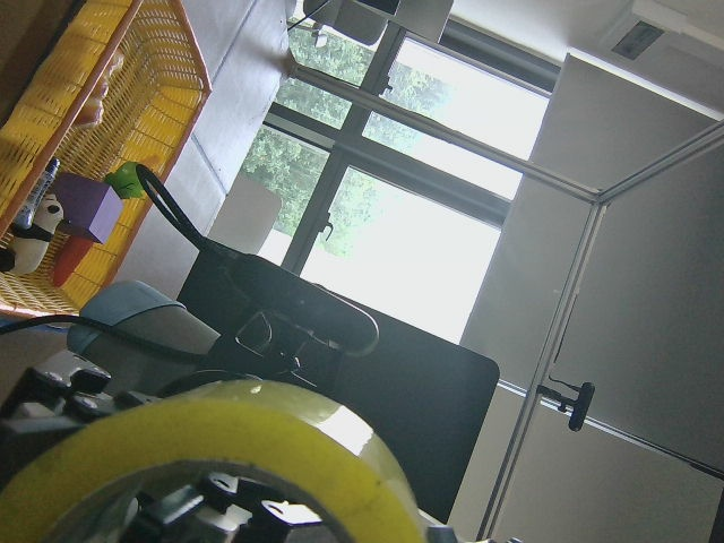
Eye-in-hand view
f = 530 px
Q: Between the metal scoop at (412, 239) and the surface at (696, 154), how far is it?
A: can't see any metal scoop
Q: At which pixel can you see the tape, and how far away, in centimetres?
A: (284, 424), 11.7 cm
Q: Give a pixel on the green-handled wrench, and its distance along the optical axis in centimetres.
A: can't see any green-handled wrench
